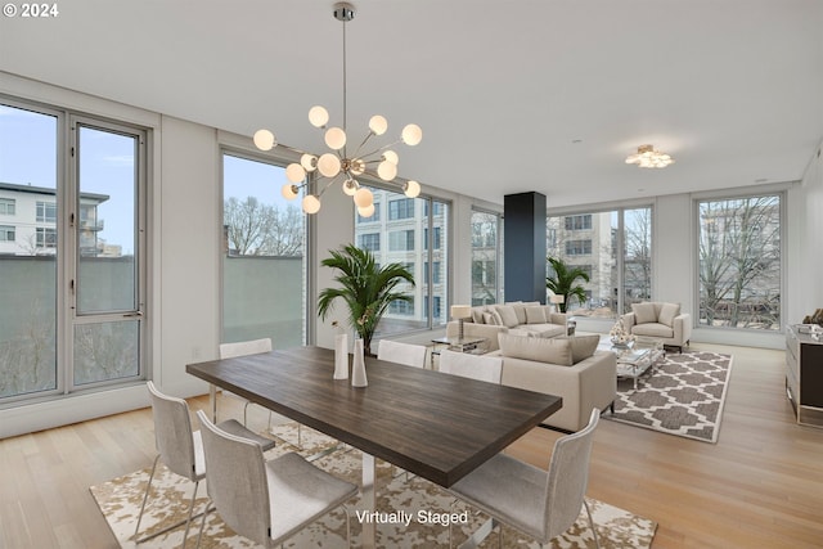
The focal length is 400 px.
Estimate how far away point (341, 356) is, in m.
2.176
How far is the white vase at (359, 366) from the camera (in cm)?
205.7
